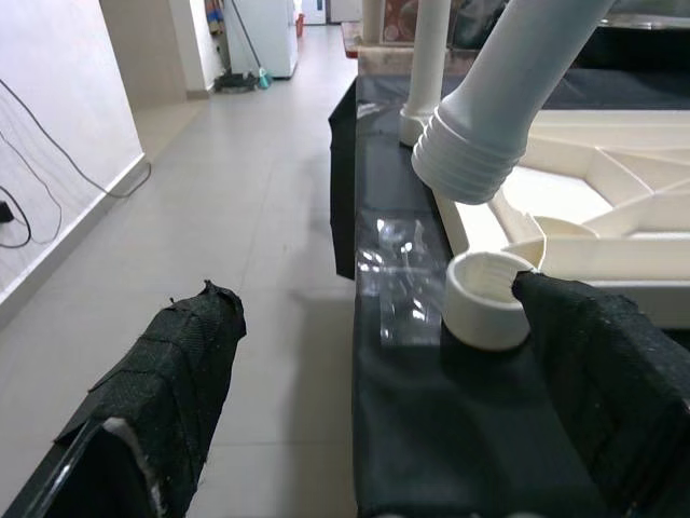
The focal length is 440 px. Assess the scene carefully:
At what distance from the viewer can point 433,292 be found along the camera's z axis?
0.30 m

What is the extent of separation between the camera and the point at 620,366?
0.226 feet

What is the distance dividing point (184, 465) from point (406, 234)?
310mm

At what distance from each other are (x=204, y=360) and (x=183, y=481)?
20 mm

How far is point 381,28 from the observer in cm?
112.4

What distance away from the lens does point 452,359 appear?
251mm

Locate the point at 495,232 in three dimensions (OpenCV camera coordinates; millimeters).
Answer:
(110, -21, 330)

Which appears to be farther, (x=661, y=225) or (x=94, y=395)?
(x=661, y=225)

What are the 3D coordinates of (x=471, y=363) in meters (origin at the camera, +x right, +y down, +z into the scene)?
(0.070, 0.058, 0.249)

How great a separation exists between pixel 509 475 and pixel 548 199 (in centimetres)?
28.4

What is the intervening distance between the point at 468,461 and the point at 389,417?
0.04 meters

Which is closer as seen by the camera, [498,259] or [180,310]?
[180,310]

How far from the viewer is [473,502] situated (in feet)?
0.61

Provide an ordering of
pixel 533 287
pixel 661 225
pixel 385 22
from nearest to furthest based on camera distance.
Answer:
1. pixel 533 287
2. pixel 661 225
3. pixel 385 22

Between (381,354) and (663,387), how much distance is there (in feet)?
0.66

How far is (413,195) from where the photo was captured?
0.43 meters

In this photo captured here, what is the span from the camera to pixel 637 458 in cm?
6.5

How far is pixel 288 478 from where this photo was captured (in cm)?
90.6

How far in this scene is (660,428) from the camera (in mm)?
61

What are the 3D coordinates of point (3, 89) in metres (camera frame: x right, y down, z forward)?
(-0.996, -0.496, 1.256)

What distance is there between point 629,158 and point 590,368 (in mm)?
426

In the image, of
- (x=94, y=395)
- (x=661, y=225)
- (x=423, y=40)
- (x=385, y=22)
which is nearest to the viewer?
(x=94, y=395)
